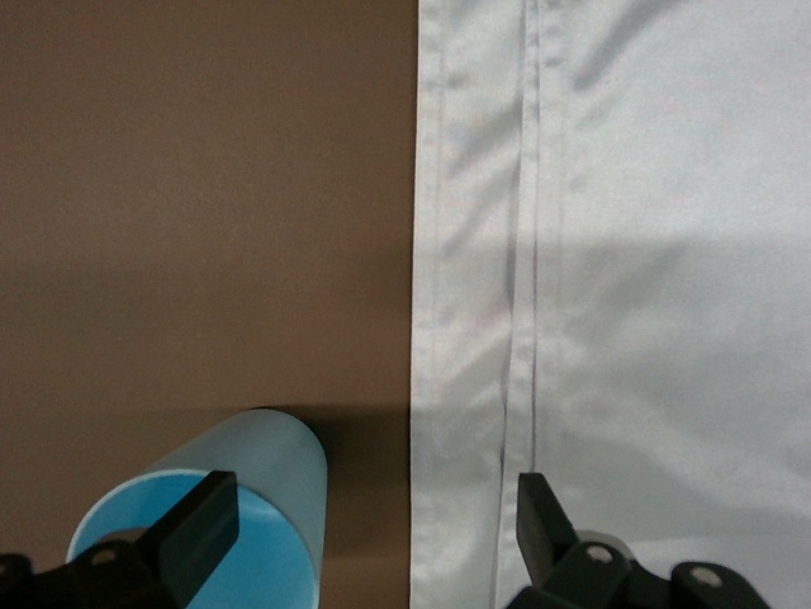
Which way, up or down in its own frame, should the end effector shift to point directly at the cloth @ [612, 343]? Up
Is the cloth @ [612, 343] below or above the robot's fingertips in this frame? Above
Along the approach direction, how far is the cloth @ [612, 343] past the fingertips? Roughly 60 millimetres
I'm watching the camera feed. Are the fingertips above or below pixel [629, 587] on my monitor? Above
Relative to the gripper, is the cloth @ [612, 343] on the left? No
